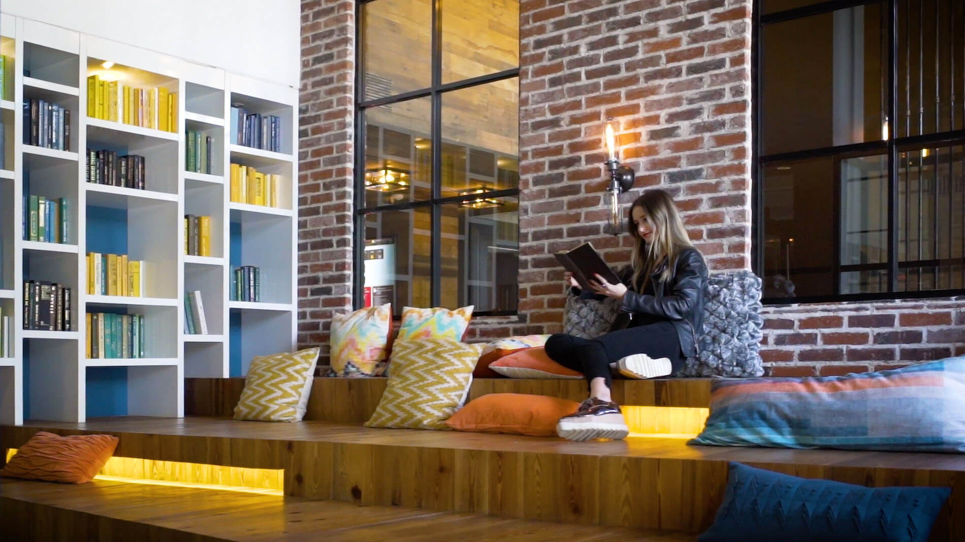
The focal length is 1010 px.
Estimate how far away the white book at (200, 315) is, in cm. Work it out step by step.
Opposite edges: (195, 290), (204, 334)
Physical span ≈ 25.8 cm
Span in pixels = sqrt((204 - 195)^2 + (334 - 290)^2) = 45 px
Depth = focal length * physical span / span in pixels = 1010 * 25.8 / 45 = 579.1 cm
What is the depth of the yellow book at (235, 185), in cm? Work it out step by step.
Opposite edges: (235, 163), (235, 202)
Physical span ≈ 22.9 cm
Span in pixels = 202 - 163 = 39 px
Depth = focal length * physical span / span in pixels = 1010 * 22.9 / 39 = 593.1 cm
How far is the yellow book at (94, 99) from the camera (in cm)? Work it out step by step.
Opposite edges: (94, 75), (94, 117)
Physical span ≈ 22.5 cm
Span in pixels = 117 - 75 = 42 px
Depth = focal length * physical span / span in pixels = 1010 * 22.5 / 42 = 541.1 cm
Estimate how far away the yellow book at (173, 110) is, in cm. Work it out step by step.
Opposite edges: (172, 92), (172, 132)
Physical span ≈ 22.2 cm
Span in pixels = 132 - 92 = 40 px
Depth = focal length * physical span / span in pixels = 1010 * 22.2 / 40 = 560.5 cm
